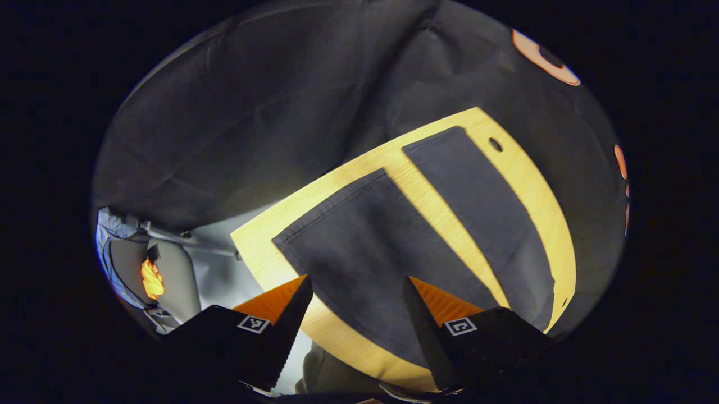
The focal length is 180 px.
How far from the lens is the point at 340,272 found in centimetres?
24.3

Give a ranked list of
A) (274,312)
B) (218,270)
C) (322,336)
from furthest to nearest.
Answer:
(218,270) → (322,336) → (274,312)

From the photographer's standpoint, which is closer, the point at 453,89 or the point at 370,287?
the point at 370,287

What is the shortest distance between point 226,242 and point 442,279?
1095mm

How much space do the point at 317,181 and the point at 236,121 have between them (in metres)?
0.395

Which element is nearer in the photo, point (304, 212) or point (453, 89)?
point (304, 212)

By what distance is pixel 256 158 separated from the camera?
59.2cm

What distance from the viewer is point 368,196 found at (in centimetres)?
28.4

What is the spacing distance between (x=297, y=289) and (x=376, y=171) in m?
0.239

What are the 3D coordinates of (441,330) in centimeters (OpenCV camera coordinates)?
(4.2, 7.1, 6.2)

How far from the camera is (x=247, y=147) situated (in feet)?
1.688

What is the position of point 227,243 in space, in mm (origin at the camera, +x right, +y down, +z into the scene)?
(-770, 249, 835)

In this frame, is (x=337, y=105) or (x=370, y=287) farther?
(x=337, y=105)

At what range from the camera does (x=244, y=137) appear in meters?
0.465

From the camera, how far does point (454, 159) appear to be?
0.331m

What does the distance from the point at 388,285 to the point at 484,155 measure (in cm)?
40.0

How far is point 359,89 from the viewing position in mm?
526

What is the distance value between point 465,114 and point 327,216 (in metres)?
0.514

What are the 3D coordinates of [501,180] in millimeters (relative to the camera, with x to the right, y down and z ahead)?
(348, -69, 334)

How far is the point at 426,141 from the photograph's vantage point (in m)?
0.333

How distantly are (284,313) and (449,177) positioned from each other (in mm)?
349

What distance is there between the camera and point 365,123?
2.566 ft

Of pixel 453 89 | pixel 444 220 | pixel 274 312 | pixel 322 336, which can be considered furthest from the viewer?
pixel 453 89
